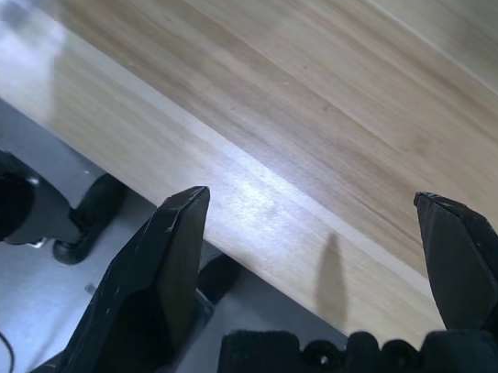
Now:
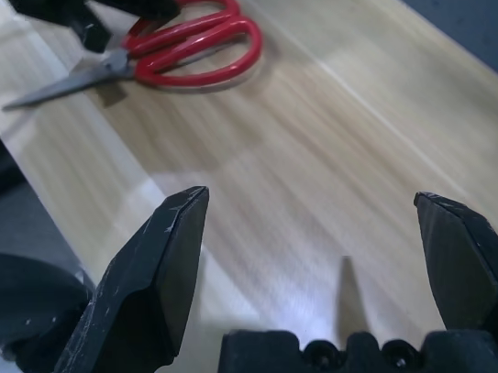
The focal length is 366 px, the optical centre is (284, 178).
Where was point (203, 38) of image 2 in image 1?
out of view
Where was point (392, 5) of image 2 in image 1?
out of view
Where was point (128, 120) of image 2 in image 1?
out of view
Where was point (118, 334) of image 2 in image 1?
on the gripper
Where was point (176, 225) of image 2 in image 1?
on the gripper
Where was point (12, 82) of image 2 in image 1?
out of view
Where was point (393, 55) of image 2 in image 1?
out of view
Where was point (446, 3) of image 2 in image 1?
out of view
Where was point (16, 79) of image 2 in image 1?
out of view
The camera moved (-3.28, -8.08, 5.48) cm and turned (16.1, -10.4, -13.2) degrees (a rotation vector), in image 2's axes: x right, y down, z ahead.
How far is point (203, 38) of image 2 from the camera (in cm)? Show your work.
Same point in image 1: out of view, so can't triangulate
Depth by eye ≈ 24.5 cm
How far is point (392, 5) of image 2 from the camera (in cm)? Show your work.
Same point in image 1: out of view, so can't triangulate
Depth by eye ≈ 27.8 cm
